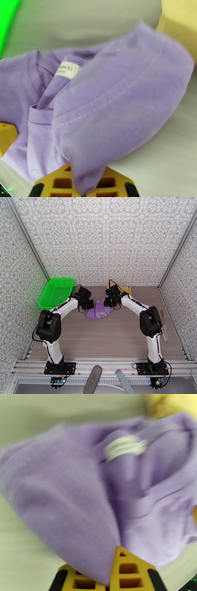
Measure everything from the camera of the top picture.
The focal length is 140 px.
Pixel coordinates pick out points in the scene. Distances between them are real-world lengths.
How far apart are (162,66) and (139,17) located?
0.364ft

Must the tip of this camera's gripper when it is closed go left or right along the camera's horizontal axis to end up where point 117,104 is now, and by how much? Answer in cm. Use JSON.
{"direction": "right", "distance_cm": 1.8}

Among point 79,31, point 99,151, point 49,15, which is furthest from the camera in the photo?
point 49,15

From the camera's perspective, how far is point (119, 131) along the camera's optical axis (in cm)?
7.7

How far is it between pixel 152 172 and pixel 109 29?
0.203 meters

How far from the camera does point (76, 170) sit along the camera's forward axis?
0.209 ft

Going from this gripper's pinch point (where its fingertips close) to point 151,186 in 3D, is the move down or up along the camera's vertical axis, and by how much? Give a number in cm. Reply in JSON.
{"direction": "down", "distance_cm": 7.2}

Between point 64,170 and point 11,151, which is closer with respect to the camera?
point 64,170

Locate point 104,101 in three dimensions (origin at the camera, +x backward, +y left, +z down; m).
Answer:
(-0.090, -0.004, 0.002)

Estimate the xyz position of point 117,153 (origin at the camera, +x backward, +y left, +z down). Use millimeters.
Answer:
(-72, -11, 30)

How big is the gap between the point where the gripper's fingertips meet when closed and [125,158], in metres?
0.093

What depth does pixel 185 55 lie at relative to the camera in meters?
0.087

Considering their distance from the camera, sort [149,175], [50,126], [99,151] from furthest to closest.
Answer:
[149,175], [50,126], [99,151]

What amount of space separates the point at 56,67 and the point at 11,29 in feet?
0.880

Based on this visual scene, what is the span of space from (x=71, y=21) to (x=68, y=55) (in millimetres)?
102

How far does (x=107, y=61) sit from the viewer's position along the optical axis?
10.5 cm

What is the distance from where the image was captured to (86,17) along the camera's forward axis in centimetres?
18.6

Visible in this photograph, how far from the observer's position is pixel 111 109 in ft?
0.279

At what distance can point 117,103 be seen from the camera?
0.087 meters

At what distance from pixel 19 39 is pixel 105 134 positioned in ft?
0.998

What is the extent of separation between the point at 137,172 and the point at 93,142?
128 millimetres

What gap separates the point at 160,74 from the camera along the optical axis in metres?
0.088

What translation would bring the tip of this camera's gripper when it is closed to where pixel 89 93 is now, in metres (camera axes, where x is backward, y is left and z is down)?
(-0.007, 0.000, -0.053)

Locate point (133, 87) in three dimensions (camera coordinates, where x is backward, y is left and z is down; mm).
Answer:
(-88, -23, -7)

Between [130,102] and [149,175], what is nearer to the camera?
[130,102]

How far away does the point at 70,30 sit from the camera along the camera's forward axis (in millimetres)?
198

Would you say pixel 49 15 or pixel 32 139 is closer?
pixel 32 139
